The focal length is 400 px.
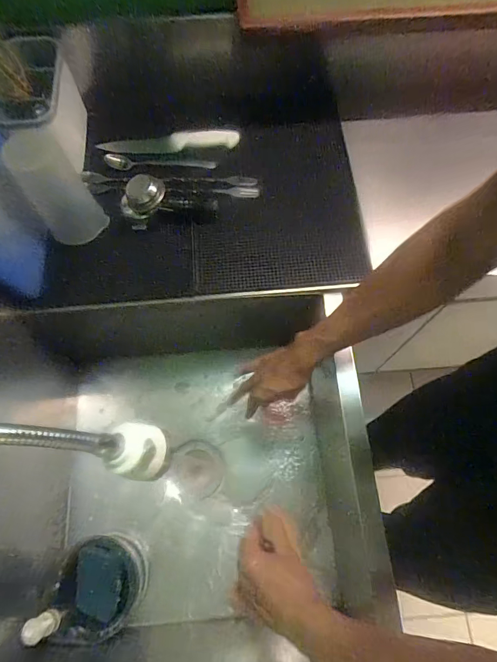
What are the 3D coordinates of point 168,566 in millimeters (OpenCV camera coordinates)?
(-150, 439, 740)

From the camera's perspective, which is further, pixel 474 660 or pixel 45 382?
pixel 45 382

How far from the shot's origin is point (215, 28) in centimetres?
70.5

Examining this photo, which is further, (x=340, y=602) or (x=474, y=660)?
(x=340, y=602)

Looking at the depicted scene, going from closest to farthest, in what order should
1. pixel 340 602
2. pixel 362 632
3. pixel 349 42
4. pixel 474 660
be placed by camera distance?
pixel 474 660 → pixel 362 632 → pixel 349 42 → pixel 340 602

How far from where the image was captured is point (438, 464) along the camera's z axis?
70.7 centimetres

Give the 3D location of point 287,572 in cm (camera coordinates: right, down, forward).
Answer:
(4.4, 27.8, 45.7)

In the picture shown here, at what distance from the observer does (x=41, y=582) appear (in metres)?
0.675

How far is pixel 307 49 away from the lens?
65.6 cm

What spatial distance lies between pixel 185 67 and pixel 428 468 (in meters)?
0.890

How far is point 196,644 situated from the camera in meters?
0.637

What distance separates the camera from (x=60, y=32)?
67.0cm

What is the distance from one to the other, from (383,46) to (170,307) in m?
0.594

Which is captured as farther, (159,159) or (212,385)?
(212,385)

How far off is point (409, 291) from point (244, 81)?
621mm

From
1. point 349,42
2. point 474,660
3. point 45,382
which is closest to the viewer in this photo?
point 474,660

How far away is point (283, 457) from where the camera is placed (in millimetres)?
801

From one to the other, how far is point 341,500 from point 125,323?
56.1 centimetres

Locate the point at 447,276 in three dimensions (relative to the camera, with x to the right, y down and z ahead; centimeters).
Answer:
(20.7, -5.7, 41.4)

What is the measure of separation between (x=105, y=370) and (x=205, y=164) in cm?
46.7

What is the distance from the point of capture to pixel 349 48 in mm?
634

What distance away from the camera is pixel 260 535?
508 mm

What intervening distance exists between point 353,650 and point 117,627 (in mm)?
442
